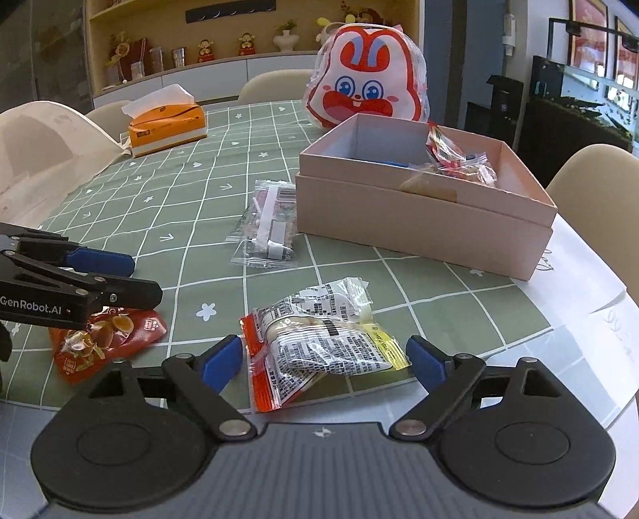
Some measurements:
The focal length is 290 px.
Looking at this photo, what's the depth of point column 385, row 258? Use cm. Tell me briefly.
The depth of point column 385, row 258 is 23.4 cm.
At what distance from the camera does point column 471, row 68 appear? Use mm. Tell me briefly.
Point column 471, row 68 is at a depth of 2068 mm.
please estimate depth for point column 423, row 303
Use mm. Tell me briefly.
Looking through the camera, point column 423, row 303 is about 196 mm away.
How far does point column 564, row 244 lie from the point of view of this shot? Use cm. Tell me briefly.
The camera sees point column 564, row 244 at a depth of 25.5 cm.
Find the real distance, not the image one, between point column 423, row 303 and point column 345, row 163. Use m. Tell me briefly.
Measured point to point, point column 423, row 303 and point column 345, row 163 are 0.115 m apart.
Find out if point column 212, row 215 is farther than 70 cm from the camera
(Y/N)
N
